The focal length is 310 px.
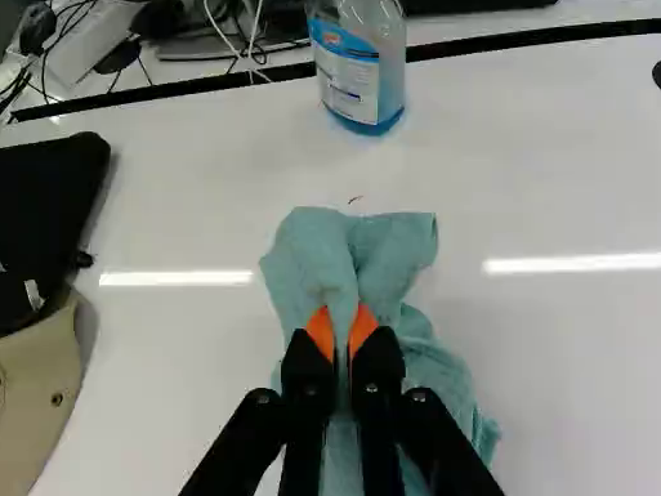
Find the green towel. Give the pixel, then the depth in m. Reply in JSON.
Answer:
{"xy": [387, 244], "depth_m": 0.163}

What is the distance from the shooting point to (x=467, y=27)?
1.502 feet

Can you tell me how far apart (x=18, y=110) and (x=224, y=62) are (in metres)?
0.39

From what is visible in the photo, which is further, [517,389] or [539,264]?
[539,264]

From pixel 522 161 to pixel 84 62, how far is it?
0.71 metres

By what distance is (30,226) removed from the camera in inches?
14.18

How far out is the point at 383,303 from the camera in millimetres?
157

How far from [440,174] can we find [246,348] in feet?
0.92

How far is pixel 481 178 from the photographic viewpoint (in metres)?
0.34

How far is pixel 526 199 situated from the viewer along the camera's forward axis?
32.1 centimetres

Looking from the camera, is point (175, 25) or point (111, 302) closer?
point (111, 302)

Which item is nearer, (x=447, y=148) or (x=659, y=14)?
(x=447, y=148)

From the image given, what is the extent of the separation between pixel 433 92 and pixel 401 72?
3.86 inches

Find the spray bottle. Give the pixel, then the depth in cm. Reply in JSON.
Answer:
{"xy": [357, 59], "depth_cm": 31.4}

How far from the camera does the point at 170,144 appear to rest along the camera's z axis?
1.468ft

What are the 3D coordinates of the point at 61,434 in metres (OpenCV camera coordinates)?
(-0.258, 0.179, 0.283)

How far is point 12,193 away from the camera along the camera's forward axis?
1.270 feet

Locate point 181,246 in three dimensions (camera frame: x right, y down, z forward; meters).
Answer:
(-0.175, -0.001, 0.364)

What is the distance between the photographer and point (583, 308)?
0.26 metres
